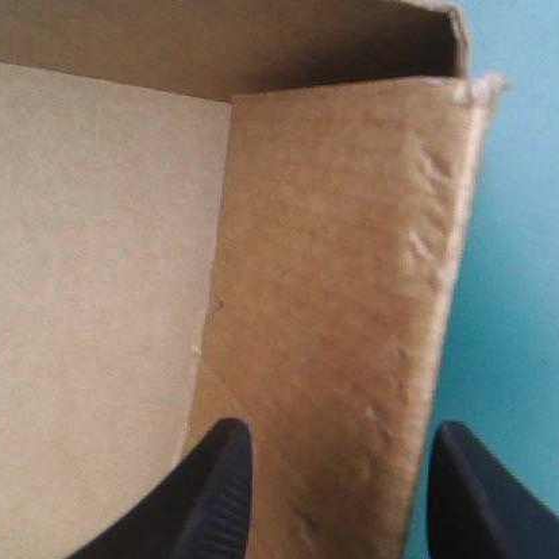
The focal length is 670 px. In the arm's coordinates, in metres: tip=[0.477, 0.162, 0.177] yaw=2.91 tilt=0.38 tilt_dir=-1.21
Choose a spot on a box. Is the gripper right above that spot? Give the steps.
Box: at (185, 215)
Where the gripper would land: (339, 468)
Offset right in the image ~ -0.071 m
Offset up in the image ~ 0.052 m
Image right, in the arm's axes = (cos(yaw), sin(yaw)) = (cos(2.91), sin(2.91)) = (-0.973, 0.230)
Image up, in the arm's axes = (-sin(yaw), cos(yaw)) = (-0.230, -0.973)
Move = offset right * image right + offset up * image up = -0.071 * (-0.973, 0.230) + 0.052 * (-0.230, -0.973) = (0.057, -0.067) m
Target = tip + move = (0.477, 0.162) + (0.057, -0.067) = (0.534, 0.095) m
Length of the move = sqrt(0.057**2 + (-0.067)**2) = 0.088 m
Lined up (within 0.02 m)? 0.088 >= 0.02, so no
